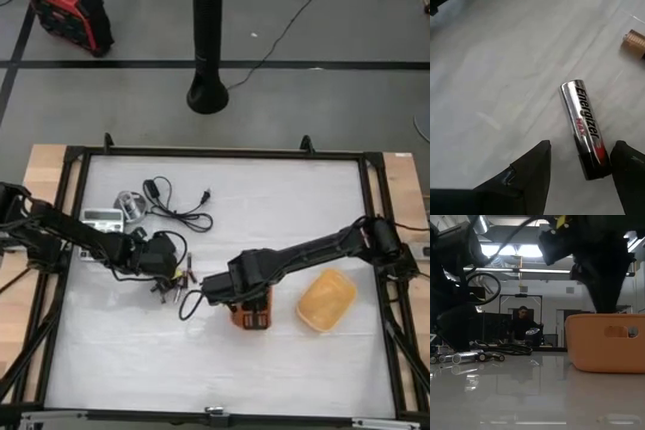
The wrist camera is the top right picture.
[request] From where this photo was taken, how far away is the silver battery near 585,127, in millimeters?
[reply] The silver battery near 585,127 has a depth from the camera of 106 millimeters.
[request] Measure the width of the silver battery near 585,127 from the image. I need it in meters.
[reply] The estimated width of the silver battery near 585,127 is 0.013 meters.
